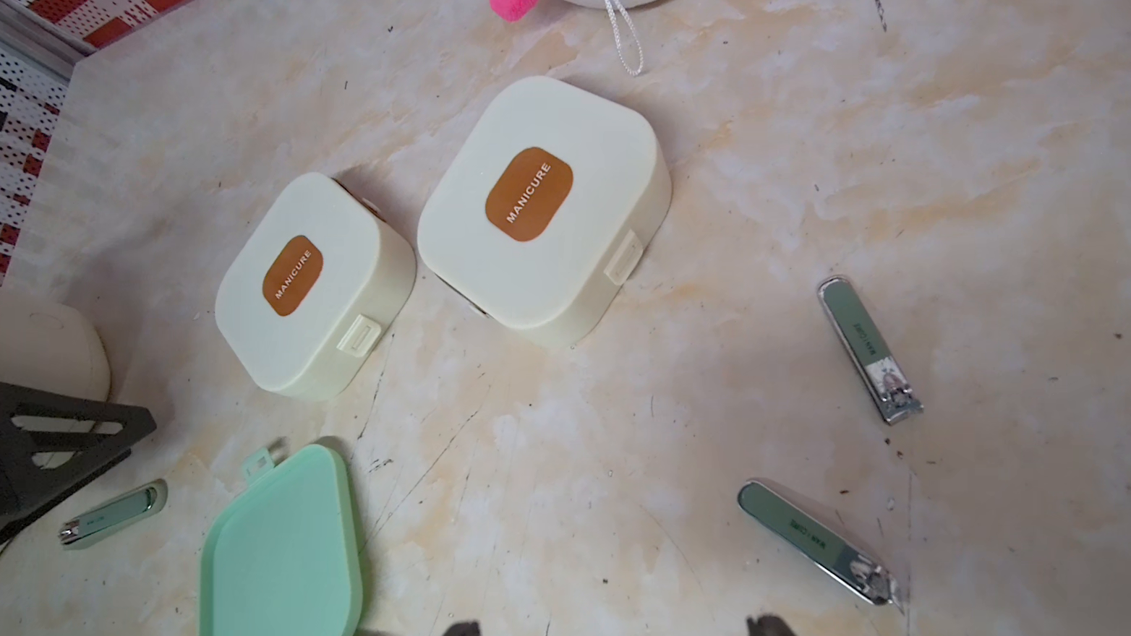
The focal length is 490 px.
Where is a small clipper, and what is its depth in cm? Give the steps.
Pixel: (886, 382)
Edges: (828, 280), (905, 416)
Span in pixels = sqrt((905 - 828)**2 + (416 - 280)**2) = 156 px
Real span ~ 5.8 cm
Distance = focal length * real span / span in pixels = 490 * 5.8 / 156 = 18.2 cm
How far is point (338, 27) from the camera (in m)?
0.389
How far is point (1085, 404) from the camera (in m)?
0.162
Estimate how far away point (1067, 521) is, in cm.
15.6
